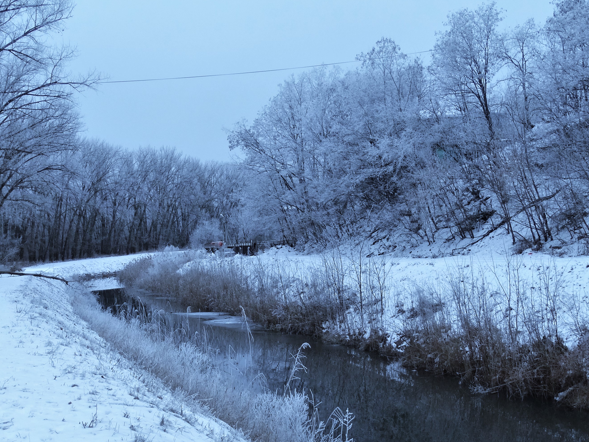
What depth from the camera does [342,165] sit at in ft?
109

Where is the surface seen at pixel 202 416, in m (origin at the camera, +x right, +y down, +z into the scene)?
(-1.11, 2.32, 6.18)

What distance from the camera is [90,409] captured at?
509 centimetres

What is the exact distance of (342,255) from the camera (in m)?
20.7

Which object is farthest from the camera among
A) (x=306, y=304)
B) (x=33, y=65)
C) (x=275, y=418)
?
(x=33, y=65)

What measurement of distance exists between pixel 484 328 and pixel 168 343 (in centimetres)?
676

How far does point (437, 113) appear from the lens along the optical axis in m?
30.7

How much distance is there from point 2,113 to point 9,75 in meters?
2.62

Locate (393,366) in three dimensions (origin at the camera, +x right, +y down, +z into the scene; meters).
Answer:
(2.28, 3.41, 12.52)

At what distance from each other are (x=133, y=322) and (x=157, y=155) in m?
58.9

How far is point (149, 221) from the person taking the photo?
7497 centimetres

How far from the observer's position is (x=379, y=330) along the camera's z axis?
1399cm

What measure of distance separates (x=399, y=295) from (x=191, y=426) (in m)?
9.96

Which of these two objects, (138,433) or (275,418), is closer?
(138,433)

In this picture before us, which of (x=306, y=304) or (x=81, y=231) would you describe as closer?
(x=306, y=304)

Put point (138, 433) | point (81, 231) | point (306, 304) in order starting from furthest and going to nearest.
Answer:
point (81, 231) > point (306, 304) > point (138, 433)

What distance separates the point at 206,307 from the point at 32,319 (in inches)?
475

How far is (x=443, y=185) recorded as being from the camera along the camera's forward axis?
27036 mm

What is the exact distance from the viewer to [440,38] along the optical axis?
30.2 metres

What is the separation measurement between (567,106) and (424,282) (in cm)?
1363

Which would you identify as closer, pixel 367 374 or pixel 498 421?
pixel 498 421

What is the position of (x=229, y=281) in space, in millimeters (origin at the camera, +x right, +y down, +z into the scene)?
(-2736, 2509, 21668)

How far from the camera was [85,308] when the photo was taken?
1705cm
